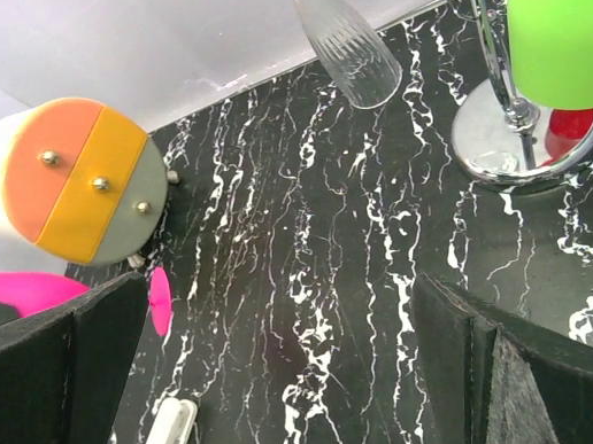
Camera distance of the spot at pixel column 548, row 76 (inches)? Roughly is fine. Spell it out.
ten inches
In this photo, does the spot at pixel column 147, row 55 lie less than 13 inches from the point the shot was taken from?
no
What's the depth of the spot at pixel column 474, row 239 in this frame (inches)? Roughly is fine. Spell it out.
seventeen inches
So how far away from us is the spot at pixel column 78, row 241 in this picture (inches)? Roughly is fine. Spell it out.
twenty-five inches
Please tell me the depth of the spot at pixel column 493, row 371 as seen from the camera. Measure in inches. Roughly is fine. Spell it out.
four inches
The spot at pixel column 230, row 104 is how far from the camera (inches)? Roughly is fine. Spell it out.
thirty-one inches
